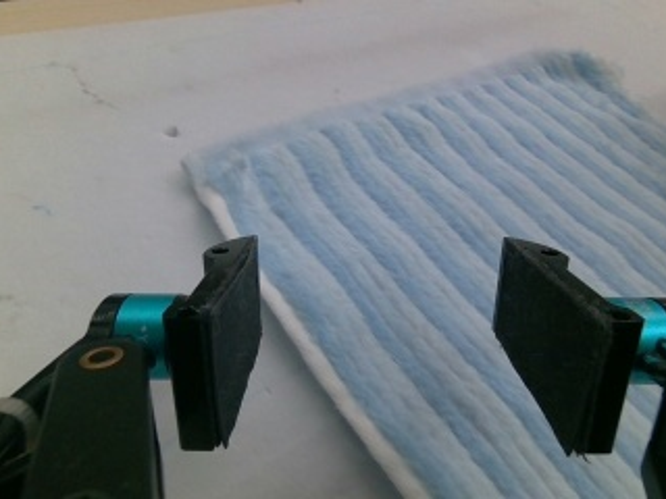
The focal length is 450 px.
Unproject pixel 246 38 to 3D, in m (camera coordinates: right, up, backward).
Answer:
(-0.047, 0.116, -0.246)

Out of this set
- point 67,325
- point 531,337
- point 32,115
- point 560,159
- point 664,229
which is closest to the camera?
point 531,337

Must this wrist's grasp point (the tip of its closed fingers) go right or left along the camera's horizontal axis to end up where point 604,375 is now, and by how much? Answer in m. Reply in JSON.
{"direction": "right", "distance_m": 0.030}

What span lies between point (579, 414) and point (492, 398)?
72 millimetres

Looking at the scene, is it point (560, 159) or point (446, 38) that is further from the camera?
point (446, 38)

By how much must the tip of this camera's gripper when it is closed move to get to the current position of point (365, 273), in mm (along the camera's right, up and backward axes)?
(1, -1, -46)

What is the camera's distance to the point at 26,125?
176mm

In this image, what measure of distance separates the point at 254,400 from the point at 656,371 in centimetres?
9.4

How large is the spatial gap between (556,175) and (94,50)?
0.752ft

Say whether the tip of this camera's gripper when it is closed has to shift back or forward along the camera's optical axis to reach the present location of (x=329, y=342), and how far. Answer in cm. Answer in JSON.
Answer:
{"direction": "forward", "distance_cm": 2.7}

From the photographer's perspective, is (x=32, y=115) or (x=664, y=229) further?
(x=664, y=229)

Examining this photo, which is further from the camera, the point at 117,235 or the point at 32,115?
the point at 32,115

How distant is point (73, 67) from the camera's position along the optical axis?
0.204 meters

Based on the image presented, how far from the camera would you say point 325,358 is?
13.7cm

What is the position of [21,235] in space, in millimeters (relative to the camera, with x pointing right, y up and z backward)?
(-100, 4, -145)

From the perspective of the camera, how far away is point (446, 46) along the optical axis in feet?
0.921

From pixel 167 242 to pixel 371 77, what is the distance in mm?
148

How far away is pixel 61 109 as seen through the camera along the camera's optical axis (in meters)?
0.185

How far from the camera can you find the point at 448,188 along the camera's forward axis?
196mm

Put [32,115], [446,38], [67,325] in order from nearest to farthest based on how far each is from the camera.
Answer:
[67,325]
[32,115]
[446,38]

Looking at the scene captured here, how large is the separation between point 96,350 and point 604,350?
74 millimetres

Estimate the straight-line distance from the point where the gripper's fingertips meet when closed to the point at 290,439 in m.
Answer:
0.049

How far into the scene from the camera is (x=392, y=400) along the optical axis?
0.132 metres

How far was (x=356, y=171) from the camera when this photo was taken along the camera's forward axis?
0.632ft

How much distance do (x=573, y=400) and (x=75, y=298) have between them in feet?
0.433

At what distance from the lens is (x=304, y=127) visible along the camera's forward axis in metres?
0.206

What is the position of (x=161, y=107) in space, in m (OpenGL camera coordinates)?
(-0.075, 0.062, -0.197)
